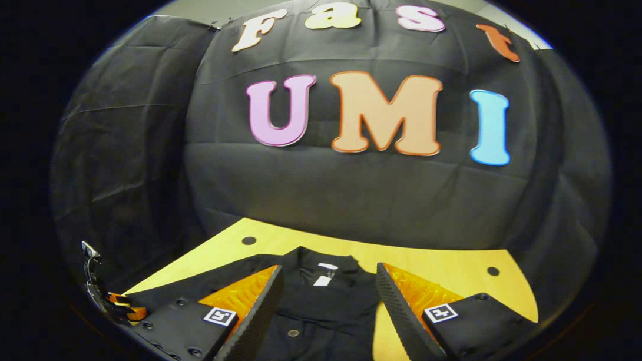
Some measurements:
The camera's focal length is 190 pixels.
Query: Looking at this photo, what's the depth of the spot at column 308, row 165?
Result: approx. 661 mm
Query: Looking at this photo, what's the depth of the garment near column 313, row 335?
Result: approx. 245 mm
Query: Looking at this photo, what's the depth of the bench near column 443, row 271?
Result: approx. 424 mm
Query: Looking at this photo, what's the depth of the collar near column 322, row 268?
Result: approx. 462 mm
